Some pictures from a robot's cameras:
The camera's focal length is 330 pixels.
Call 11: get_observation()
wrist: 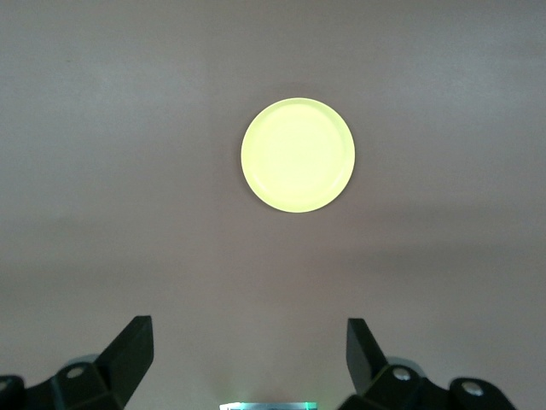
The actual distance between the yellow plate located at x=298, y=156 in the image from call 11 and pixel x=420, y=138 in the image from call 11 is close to 20.3 cm.
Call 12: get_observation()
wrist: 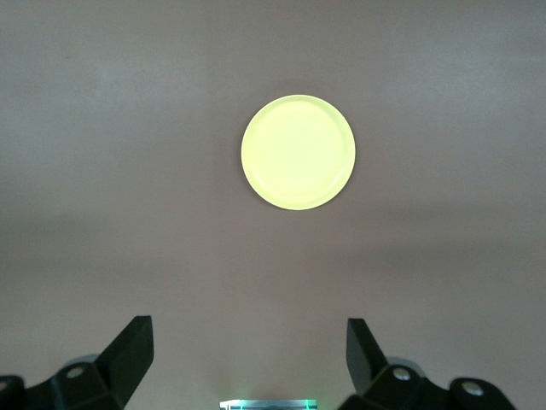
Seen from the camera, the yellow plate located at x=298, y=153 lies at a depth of 54.3 cm.
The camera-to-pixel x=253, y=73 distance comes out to 52.4 cm.
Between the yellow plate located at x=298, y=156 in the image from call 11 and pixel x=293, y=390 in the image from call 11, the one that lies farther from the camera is pixel x=293, y=390 in the image from call 11.
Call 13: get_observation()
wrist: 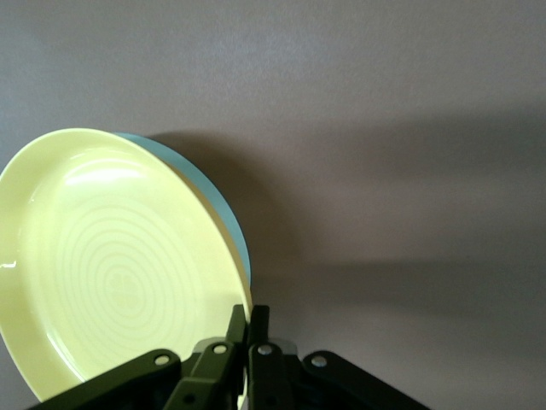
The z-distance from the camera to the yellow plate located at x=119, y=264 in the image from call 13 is 19.2 cm.
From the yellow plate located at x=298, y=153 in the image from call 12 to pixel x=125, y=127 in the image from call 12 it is 29.0 cm.
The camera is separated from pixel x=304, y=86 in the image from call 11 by 52.8 cm.
